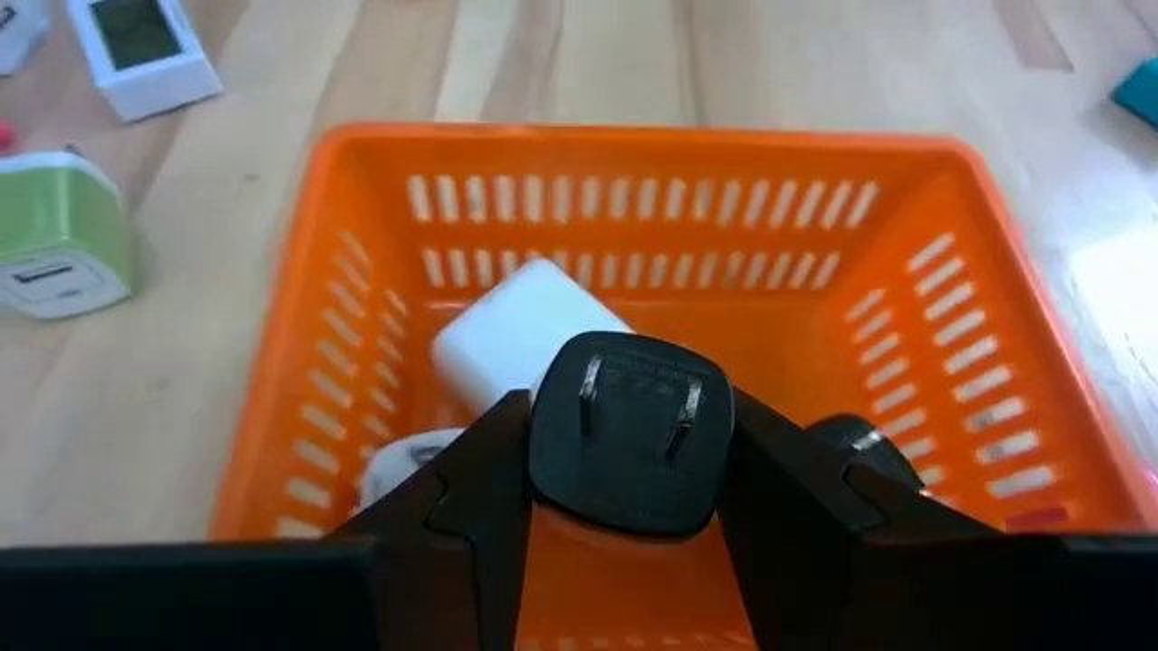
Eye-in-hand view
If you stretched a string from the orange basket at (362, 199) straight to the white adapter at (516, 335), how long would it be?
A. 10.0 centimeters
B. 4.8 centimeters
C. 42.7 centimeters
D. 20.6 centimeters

B

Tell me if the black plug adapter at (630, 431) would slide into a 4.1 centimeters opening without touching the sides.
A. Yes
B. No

A

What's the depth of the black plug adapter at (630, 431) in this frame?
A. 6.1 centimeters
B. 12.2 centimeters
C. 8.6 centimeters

C

